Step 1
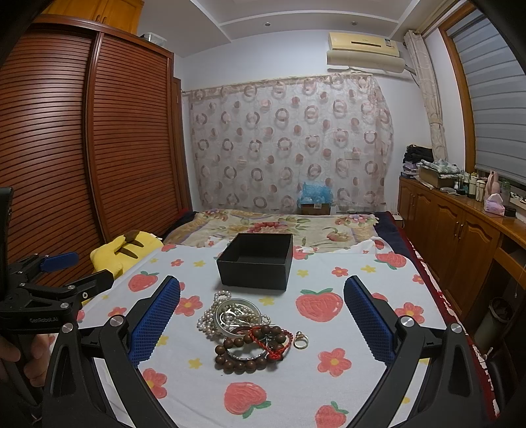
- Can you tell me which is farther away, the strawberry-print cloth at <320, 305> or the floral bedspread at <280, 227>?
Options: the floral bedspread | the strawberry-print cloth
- the floral bedspread
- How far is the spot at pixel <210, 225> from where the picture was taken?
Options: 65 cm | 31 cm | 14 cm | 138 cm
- 138 cm
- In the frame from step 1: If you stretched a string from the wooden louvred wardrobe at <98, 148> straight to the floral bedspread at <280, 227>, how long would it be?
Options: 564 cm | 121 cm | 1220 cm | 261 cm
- 121 cm
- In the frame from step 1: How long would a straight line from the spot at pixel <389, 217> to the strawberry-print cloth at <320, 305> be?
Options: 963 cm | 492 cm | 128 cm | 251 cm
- 128 cm
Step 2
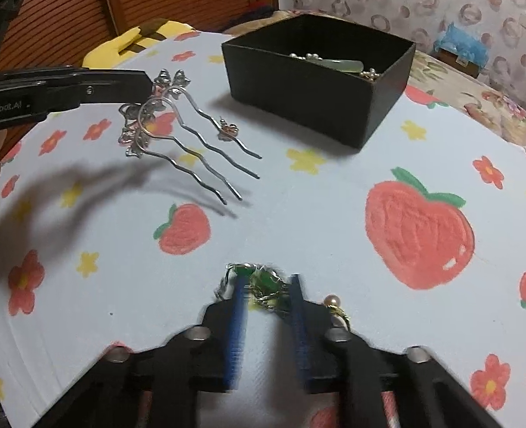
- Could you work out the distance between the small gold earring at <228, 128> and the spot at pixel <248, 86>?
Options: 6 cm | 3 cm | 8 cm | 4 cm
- 4 cm
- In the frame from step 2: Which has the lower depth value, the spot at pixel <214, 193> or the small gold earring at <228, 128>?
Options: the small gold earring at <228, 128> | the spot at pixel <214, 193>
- the spot at pixel <214, 193>
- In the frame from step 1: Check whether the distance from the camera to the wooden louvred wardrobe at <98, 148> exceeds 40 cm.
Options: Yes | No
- Yes
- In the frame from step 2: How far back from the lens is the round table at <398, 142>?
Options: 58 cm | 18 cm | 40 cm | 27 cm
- 18 cm
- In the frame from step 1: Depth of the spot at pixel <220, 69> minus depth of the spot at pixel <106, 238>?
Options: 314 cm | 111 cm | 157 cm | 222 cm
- 111 cm
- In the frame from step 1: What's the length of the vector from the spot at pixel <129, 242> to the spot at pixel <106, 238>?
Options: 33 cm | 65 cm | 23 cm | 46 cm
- 23 cm
